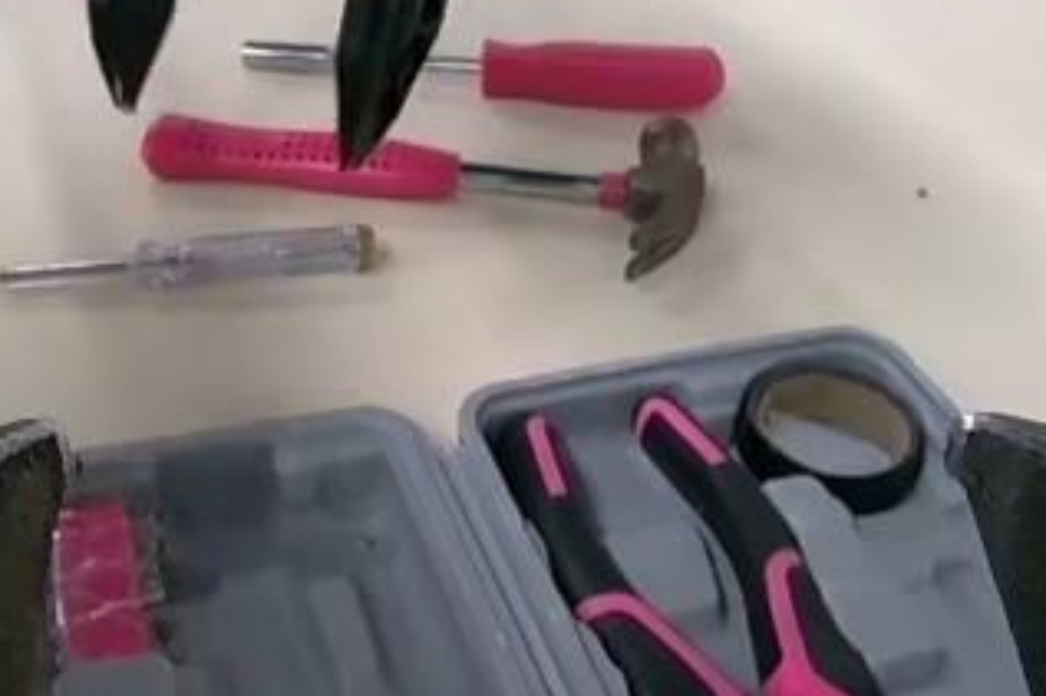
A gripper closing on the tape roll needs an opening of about 4.2 cm.
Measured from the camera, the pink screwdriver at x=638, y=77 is 44.6 cm away.
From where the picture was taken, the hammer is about 38.6 cm away.
